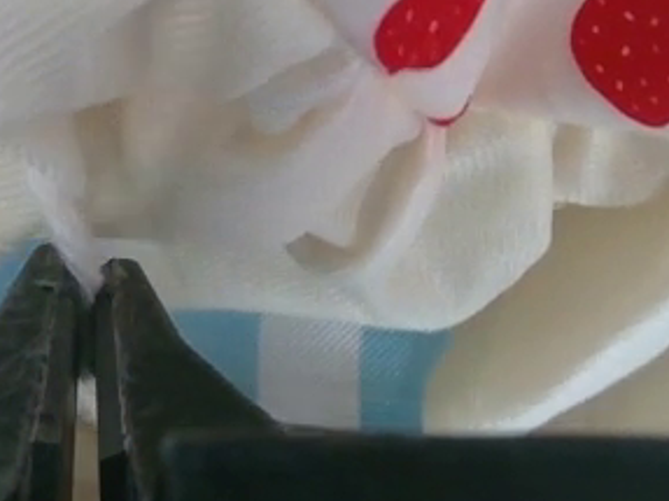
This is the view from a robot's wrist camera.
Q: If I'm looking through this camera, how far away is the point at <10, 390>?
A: 9.0 centimeters or so.
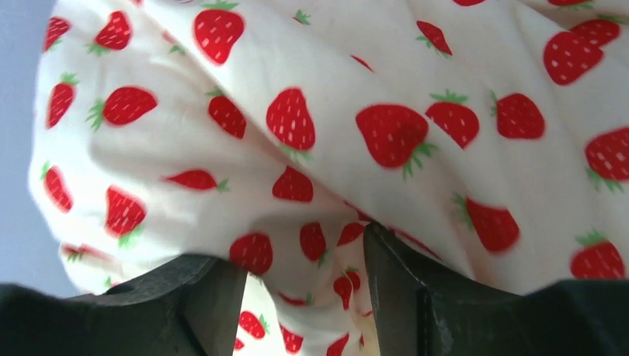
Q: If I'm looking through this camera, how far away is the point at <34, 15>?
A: 54.7 centimeters or so.
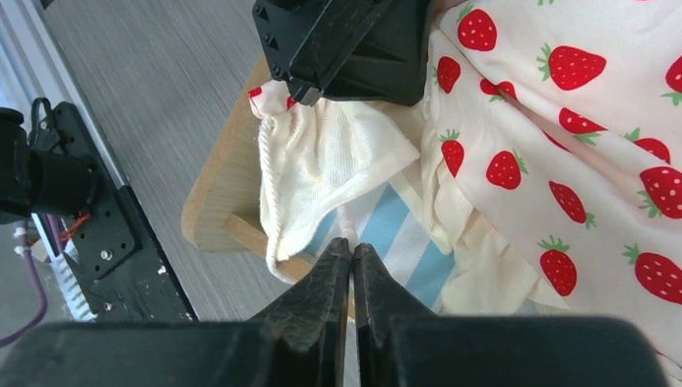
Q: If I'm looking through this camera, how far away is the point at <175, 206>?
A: 43.1 centimeters or so.
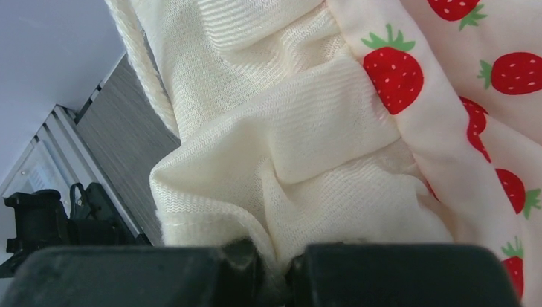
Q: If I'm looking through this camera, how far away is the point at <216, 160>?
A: 7.5 centimeters or so.
